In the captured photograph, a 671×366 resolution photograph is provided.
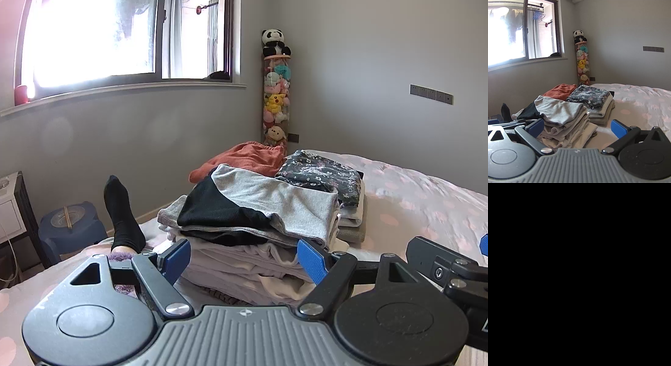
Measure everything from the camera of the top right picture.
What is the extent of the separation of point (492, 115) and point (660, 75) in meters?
2.698

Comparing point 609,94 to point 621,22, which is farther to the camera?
point 621,22

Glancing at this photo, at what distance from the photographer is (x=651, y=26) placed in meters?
1.317

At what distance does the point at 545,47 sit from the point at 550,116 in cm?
294.4

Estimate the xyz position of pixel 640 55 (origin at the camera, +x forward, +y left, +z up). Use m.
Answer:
(1.628, -1.123, 0.665)

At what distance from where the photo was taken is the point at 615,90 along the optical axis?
108.5 cm

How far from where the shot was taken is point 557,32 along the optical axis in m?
1.891

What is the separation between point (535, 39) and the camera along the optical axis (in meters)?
2.509

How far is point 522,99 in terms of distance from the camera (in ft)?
4.468

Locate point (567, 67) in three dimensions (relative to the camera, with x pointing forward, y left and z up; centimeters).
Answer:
(206.6, 24.4, 47.0)

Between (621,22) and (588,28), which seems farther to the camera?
(588,28)

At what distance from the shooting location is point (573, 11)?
6.546 ft

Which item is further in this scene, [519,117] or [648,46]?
[648,46]

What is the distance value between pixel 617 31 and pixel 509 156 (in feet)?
7.305

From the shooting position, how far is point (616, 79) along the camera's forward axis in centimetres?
203.7

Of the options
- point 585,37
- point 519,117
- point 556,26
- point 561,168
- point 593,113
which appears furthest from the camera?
point 585,37

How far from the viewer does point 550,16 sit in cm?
227.2

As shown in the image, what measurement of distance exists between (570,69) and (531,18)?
6.608 ft

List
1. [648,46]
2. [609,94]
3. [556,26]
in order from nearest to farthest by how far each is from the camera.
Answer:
[609,94]
[648,46]
[556,26]

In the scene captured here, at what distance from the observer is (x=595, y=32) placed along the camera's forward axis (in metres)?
1.984

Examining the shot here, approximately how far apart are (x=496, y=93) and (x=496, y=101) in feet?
0.329

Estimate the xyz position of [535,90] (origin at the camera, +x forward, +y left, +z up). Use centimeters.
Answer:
(153.7, 67.7, 2.0)

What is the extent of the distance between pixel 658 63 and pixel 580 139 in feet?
6.252
